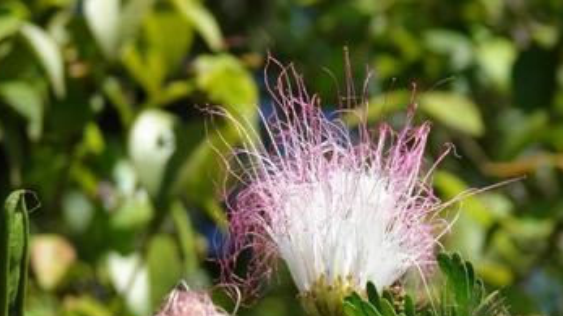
Question: What's the camera depth reading for the pink and white powderpuff flower at [331, 200]? Answer in mm. Reply in plain English.
Answer: It's about 465 mm away.

Question: Work out how far the surface at [370, 203] is from the pink and white powderpuff flower at [331, 200]. Answer in mm. Reply in plain English.
Answer: Estimated: 8 mm.

Question: From the camera, how far is the surface at [370, 203]? Answer in mm. Reply in plain English.
Answer: The depth is 466 mm.

Question: Give the depth of the surface at [262, 153] relative to the camera. Answer in mm. Reply in plain English.
Answer: That's 488 mm.

